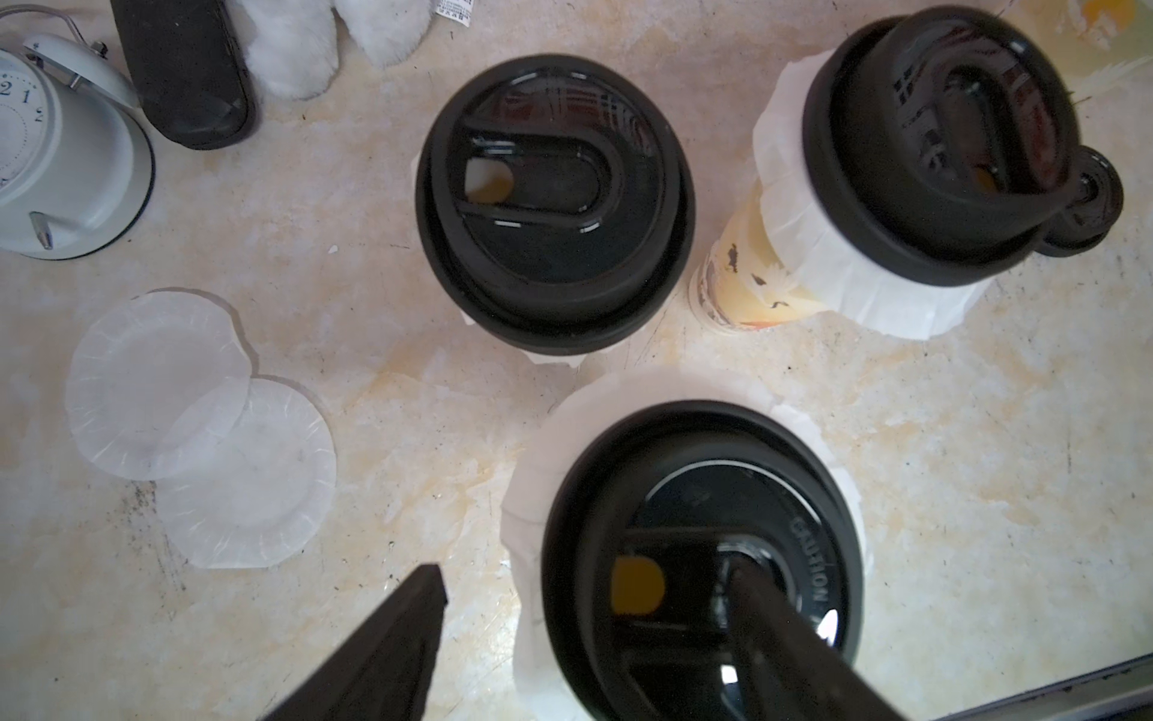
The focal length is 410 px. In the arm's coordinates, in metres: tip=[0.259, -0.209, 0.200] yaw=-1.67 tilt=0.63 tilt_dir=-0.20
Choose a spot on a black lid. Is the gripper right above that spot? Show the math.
Black lid: at (558, 264)
Going straight down, the gripper lands at: (581, 579)
Offset right in the image ≈ -0.007 m
Offset up in the image ≈ 0.076 m
Image right, in the arm's axes = (cos(yaw), sin(yaw)) = (cos(-1.67), sin(-1.67)) = (-0.099, -0.995)
Image up, in the arm's axes = (-sin(yaw), cos(yaw)) = (0.995, -0.099)
Move = offset right · image right + offset up · image up = -0.007 · (-0.099, -0.995) + 0.076 · (0.995, -0.099) = (0.076, -0.001) m
Target = tip + move = (0.259, -0.209) + (0.076, -0.001) = (0.335, -0.210) m
Distance to move = √(0.076² + (-0.001)²) = 0.076 m
Lined up (within 0.02 m)? 0.076 ≥ 0.02, so no
